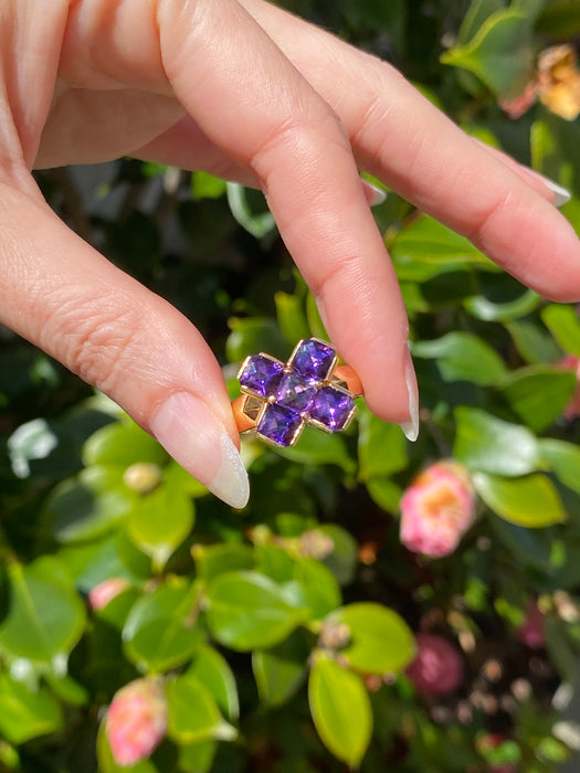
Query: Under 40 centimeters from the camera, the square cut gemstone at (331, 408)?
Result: Yes
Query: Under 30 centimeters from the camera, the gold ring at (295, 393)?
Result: Yes
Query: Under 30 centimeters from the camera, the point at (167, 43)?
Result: Yes
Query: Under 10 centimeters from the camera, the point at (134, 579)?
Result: No
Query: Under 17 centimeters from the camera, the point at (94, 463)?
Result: No
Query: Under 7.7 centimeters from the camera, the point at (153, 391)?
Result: No
